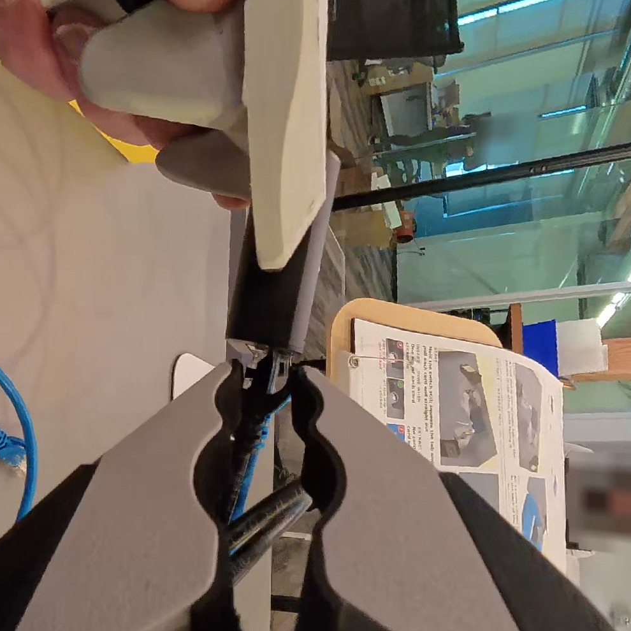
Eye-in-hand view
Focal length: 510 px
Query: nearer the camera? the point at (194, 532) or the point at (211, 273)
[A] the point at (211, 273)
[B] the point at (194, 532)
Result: [B]
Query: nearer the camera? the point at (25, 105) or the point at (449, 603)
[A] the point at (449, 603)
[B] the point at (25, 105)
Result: [A]
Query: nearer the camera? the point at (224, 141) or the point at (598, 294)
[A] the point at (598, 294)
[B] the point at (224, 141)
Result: [B]
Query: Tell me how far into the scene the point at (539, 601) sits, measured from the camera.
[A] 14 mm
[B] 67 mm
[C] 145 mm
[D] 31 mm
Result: [B]
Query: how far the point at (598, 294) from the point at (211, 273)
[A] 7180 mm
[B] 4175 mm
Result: [B]
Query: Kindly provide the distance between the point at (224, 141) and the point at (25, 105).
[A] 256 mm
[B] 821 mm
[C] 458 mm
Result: [A]
